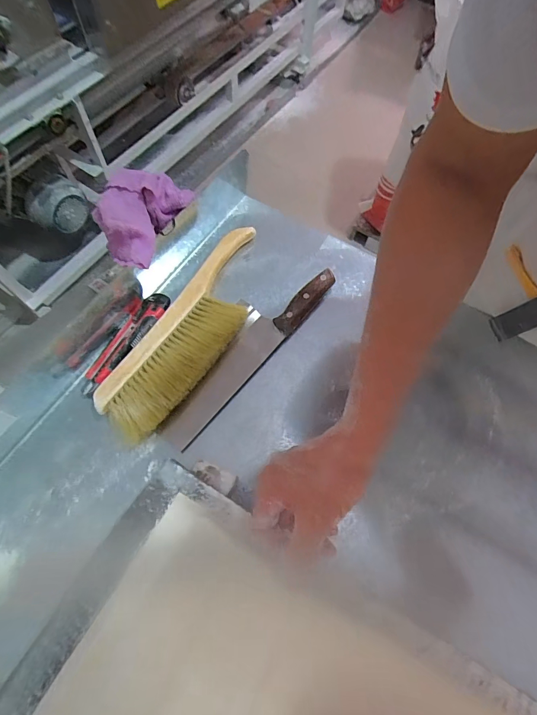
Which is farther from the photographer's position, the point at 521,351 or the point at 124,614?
the point at 521,351

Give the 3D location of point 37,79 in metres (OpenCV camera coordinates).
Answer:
(-0.593, -0.715, 0.945)

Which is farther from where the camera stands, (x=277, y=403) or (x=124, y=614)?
(x=277, y=403)

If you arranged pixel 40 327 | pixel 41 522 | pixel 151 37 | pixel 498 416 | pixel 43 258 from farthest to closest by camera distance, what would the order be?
pixel 43 258 → pixel 151 37 → pixel 40 327 → pixel 498 416 → pixel 41 522

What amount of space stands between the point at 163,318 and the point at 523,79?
1.357ft

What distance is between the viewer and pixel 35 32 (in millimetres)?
955

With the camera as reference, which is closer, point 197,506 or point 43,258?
point 197,506

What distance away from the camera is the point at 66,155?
4.011ft

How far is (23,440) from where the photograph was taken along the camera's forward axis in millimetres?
439

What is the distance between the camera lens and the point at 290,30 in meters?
2.000

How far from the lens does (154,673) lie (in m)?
0.296

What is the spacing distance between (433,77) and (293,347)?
101.5 centimetres

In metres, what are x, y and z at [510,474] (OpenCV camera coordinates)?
(0.298, 0.144, 0.454)

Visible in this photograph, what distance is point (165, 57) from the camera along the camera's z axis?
4.835 feet

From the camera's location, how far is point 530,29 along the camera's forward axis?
18.6 centimetres

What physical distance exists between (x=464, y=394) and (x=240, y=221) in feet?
1.413

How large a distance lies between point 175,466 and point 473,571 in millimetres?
354

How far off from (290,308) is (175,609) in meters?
0.362

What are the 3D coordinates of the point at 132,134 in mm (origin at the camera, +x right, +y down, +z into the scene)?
(-703, -1153, 1904)

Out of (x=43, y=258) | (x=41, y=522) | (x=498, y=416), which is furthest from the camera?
(x=43, y=258)

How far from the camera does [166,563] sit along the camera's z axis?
34.6cm

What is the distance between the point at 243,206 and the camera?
62.2 cm

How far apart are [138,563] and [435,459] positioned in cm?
35.4
